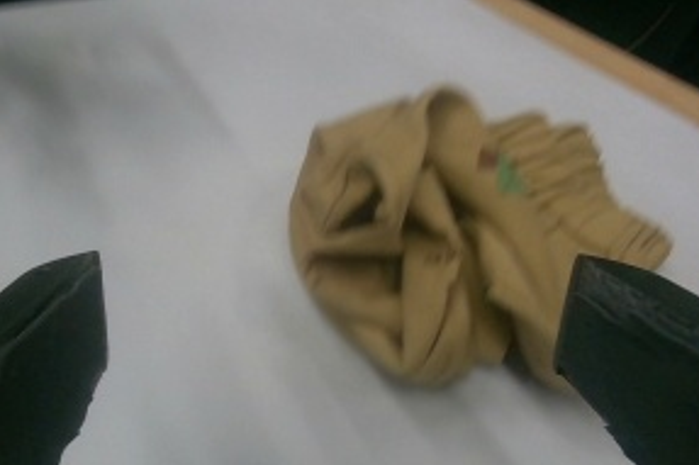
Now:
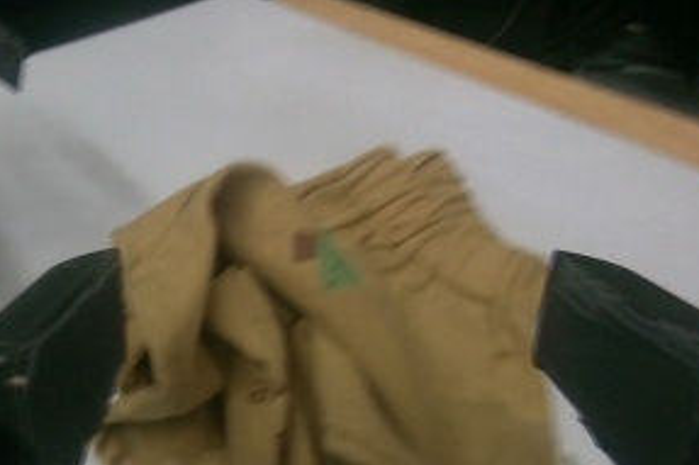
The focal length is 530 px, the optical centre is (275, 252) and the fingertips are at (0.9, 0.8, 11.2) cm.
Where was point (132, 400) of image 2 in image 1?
[348, 235]
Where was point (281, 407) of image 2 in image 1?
[455, 266]
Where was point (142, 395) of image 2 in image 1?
[358, 232]
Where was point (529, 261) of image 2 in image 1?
[647, 228]
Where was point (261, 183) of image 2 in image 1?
[457, 107]
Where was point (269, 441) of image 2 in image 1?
[442, 288]
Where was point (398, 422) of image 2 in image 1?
[537, 299]
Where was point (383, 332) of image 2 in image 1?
[537, 235]
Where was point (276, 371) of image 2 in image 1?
[455, 240]
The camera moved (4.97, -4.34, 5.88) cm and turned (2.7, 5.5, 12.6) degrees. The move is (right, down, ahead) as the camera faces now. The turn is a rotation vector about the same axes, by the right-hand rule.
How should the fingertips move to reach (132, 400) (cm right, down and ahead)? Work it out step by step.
Same point in image 1: (348, 235)
Lens distortion: small
Without the rotation = (348, 235) rotated by (-2.7, -5.5, -12.6) degrees = (294, 250)
Shift in x = 294 - 132 = 162 px
Pixels from centre = 294 - 275 = 19 px
Depth = (focal length * move right - pixels from centre * move ahead) / shift = (530 * 4.97 - 19 * 5.88) / 162 = (2634.1 - 111.72) / 162 = 2522.38 / 162 = 15.6 cm
Right of the camera = (x - centre x) * depth / focal length = (132 - 275) * 15.6 / 530 = -4.2 cm
Down from the camera = (y - centre y) * depth / focal length = (400 - 252) * 15.6 / 530 = 4.4 cm
Offset = (right, down, depth) - fingertips = (-4.2, 4.4, 15.6) - (0.9, 0.8, 11.2) = (-5.1, 3.6, 4.4) cm
Would closing now pinch that exact spot? no
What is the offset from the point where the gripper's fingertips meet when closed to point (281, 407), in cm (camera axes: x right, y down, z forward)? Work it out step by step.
Same point in image 1: (455, 266)
Lens distortion: small
Without the rotation = (455, 266) rotated by (-2.7, -5.5, -12.6) degrees = (402, 257)
Shift in y = 257 - 407 = -150 px
Pixels from centre = 257 - 252 = 5 px
Depth = (focal length * move down - pixels from centre * move ahead) / shift = (530 * (-4.34) - 5 * 5.88) / (-150) = (-2300.2 - 29.4) / (-150) = -2329.6 / (-150) = 15.5 cm
Right of the camera = (x - centre x) * depth / focal length = (281 - 275) * 15.5 / 530 = 0.2 cm
Down from the camera = (y - centre y) * depth / focal length = (407 - 252) * 15.5 / 530 = 4.5 cm
Offset = (right, down, depth) - fingertips = (0.2, 4.5, 15.5) - (0.9, 0.8, 11.2) = (-0.7, 3.7, 4.3) cm
Would closing now pinch that exact spot? no
